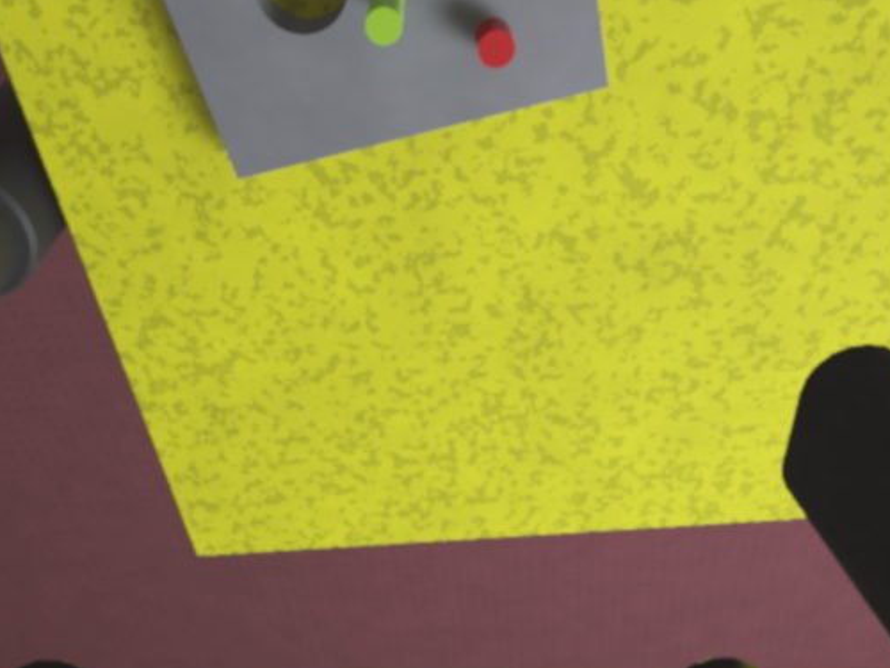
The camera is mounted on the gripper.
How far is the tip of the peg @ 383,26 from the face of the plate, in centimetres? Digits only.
5.4
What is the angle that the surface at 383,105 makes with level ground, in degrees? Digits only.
0
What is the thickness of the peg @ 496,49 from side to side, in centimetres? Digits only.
1.7
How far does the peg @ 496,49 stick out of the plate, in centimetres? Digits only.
2.1
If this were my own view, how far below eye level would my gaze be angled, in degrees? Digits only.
54
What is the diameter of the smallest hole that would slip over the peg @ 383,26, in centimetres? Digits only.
1.5
